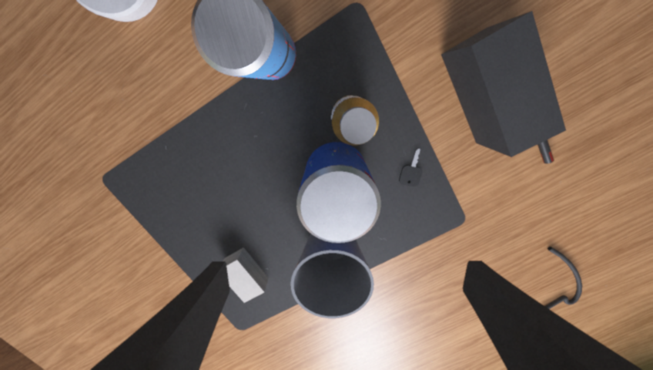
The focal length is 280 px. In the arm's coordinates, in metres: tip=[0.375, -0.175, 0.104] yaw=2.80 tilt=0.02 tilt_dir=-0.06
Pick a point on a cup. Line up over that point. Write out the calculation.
Cup: at (332, 279)
Where the gripper would land: (339, 189)
Error right in the picture ~ -0.003 m
Error up in the picture ~ -0.149 m
Picture right, in the arm's axes = (cos(yaw), sin(yaw)) = (cos(2.80), sin(2.80)) = (-0.942, 0.335)
Picture up, in the arm's axes = (-sin(yaw), cos(yaw)) = (-0.335, -0.942)
Move = error right * picture right + error up * picture up = -0.003 * (-0.942, 0.335) + (-0.149) * (-0.335, -0.942) = (0.053, 0.139) m
Target = tip + move = (0.375, -0.175) + (0.053, 0.139) = (0.428, -0.036) m
Length of the move = sqrt(0.053**2 + 0.139**2) = 0.149 m
Already lined up (within 0.02 m)? 0.149 >= 0.02, so no
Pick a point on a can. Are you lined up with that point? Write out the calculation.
Can: at (337, 194)
Where the gripper would land: (339, 189)
Error right in the picture ~ -0.001 m
Error up in the picture ~ -0.004 m
Picture right, in the arm's axes = (cos(yaw), sin(yaw)) = (cos(2.80), sin(2.80)) = (-0.942, 0.335)
Picture up, in the arm's axes = (-sin(yaw), cos(yaw)) = (-0.335, -0.942)
Move = error right * picture right + error up * picture up = -0.001 * (-0.942, 0.335) + (-0.004) * (-0.335, -0.942) = (0.002, 0.003) m
Target = tip + move = (0.375, -0.175) + (0.002, 0.003) = (0.377, -0.172) m
Length of the move = sqrt(0.002**2 + 0.003**2) = 0.004 m
Lined up (within 0.02 m)? 0.004 < 0.02, so yes
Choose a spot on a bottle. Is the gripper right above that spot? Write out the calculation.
Bottle: at (354, 120)
Where the gripper would land: (339, 189)
Error right in the picture ~ 0.013 m
Error up in the picture ~ 0.055 m
Picture right, in the arm's axes = (cos(yaw), sin(yaw)) = (cos(2.80), sin(2.80)) = (-0.942, 0.335)
Picture up, in the arm's axes = (-sin(yaw), cos(yaw)) = (-0.335, -0.942)
Move = error right * picture right + error up * picture up = 0.013 * (-0.942, 0.335) + 0.055 * (-0.335, -0.942) = (-0.031, -0.047) m
Target = tip + move = (0.375, -0.175) + (-0.031, -0.047) = (0.344, -0.222) m
Length of the move = sqrt((-0.031)**2 + (-0.047)**2) = 0.056 m
Lined up (within 0.02 m)? 0.056 >= 0.02, so no
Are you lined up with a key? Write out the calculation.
Key: at (411, 173)
Where the gripper would land: (339, 189)
Error right in the picture ~ 0.094 m
Error up in the picture ~ -0.019 m (measured parallel to the ground, though from here the point appears above the landing spot)
Picture right, in the arm's axes = (cos(yaw), sin(yaw)) = (cos(2.80), sin(2.80)) = (-0.942, 0.335)
Picture up, in the arm's axes = (-sin(yaw), cos(yaw)) = (-0.335, -0.942)
Move = error right * picture right + error up * picture up = 0.094 * (-0.942, 0.335) + (-0.019) * (-0.335, -0.942) = (-0.082, 0.049) m
Target = tip + move = (0.375, -0.175) + (-0.082, 0.049) = (0.293, -0.126) m
Length of the move = sqrt((-0.082)**2 + 0.049**2) = 0.096 m
Lined up (within 0.02 m)? 0.096 >= 0.02, so no
